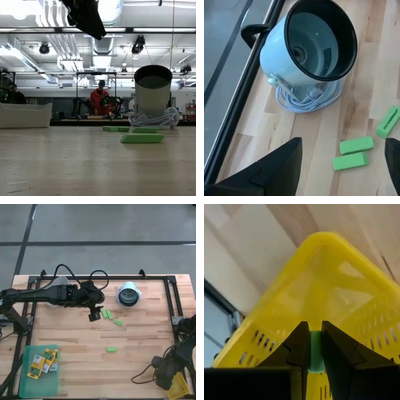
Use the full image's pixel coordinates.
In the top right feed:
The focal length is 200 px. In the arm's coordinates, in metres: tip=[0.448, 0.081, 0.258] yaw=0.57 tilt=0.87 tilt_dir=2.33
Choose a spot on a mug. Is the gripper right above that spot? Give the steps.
Mug: pixel (311, 42)
Going straight down, the gripper lands at: (366, 193)
Error right in the picture ~ -0.066 m
Error up in the picture ~ 0.238 m
Picture right, in the arm's axes = (cos(yaw), sin(yaw)) = (cos(0.57), sin(0.57)) = (0.842, 0.540)
Picture up, in the arm's axes = (-sin(yaw), cos(yaw)) = (-0.540, 0.842)
Move = error right * picture right + error up * picture up = -0.066 * (0.842, 0.540) + 0.238 * (-0.540, 0.842) = (-0.184, 0.165) m
Target = tip + move = (0.448, 0.081) + (-0.184, 0.165) = (0.264, 0.246) m
Length of the move = sqrt((-0.184)**2 + 0.165**2) = 0.247 m
Lined up (within 0.02 m)? 0.247 >= 0.02, so no
